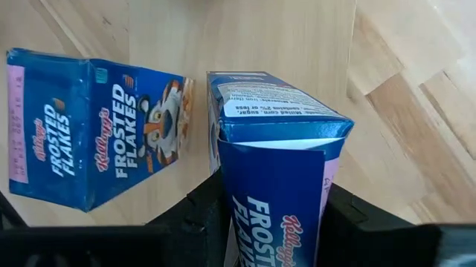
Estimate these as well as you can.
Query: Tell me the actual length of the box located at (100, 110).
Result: Approximately 11.8 centimetres
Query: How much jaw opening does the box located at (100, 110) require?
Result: Approximately 7.2 centimetres
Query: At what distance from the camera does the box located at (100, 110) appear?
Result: Approximately 11.7 centimetres
